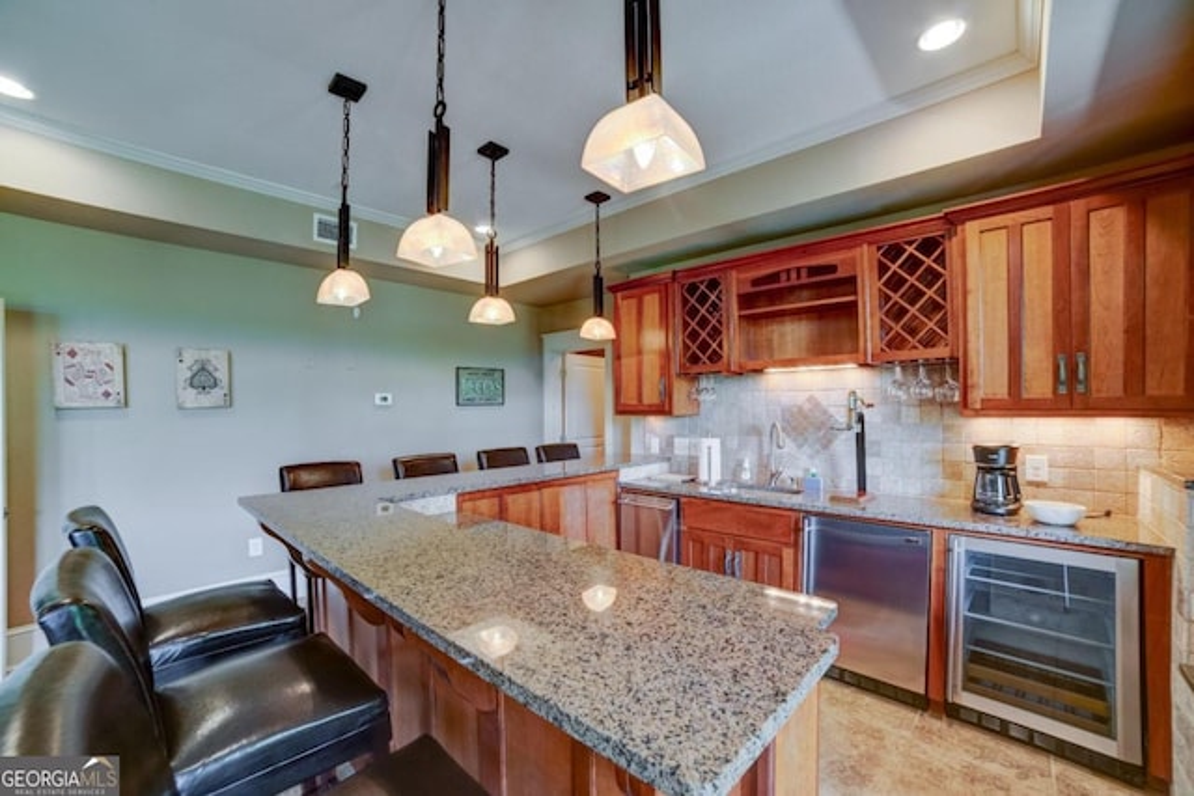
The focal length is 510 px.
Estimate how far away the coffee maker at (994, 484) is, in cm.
231.4
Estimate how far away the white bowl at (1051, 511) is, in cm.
208.2
